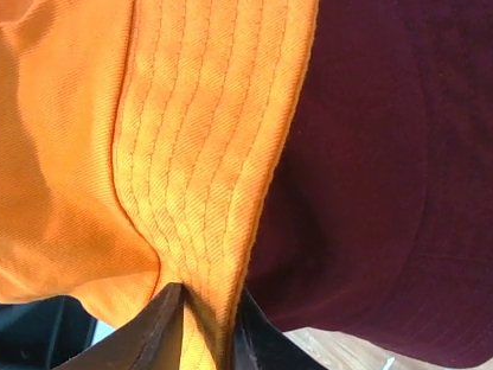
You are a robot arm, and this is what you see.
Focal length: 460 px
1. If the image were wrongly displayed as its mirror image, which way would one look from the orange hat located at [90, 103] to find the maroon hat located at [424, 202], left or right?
left
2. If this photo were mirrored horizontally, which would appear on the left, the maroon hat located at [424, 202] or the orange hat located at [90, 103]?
the maroon hat
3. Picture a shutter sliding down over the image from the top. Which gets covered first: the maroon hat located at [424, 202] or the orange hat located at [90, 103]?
the orange hat
